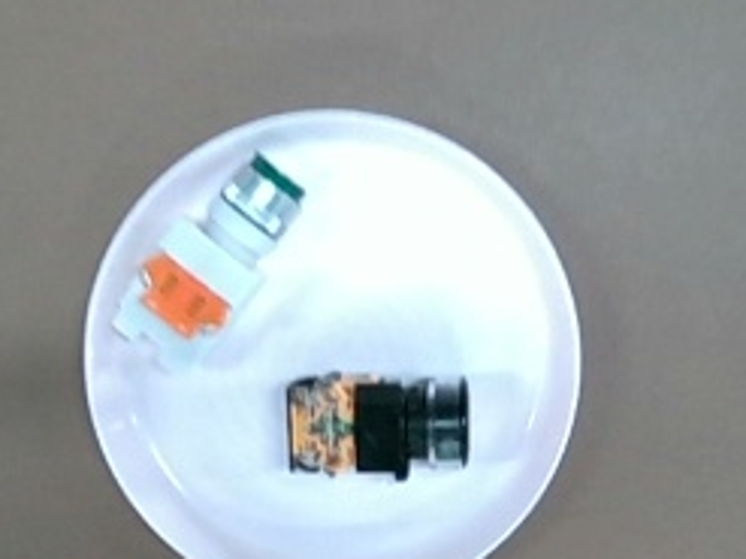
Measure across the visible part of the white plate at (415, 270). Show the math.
Real size ≈ 18.3 cm
Opposite edges: (86, 358), (578, 358)
Size in the image = 578 − 86 = 492 px
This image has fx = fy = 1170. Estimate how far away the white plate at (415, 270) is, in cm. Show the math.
Depth = focal length × real size / size in the image = 1170 × 18.3 / 492 = 43.5 cm
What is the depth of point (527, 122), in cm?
43.1
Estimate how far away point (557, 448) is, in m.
0.439
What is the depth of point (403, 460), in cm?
42.7
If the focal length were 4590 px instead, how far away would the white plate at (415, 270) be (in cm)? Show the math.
Depth = focal length × real size / size in the image = 4590 × 18.3 / 492 = 170.7 cm
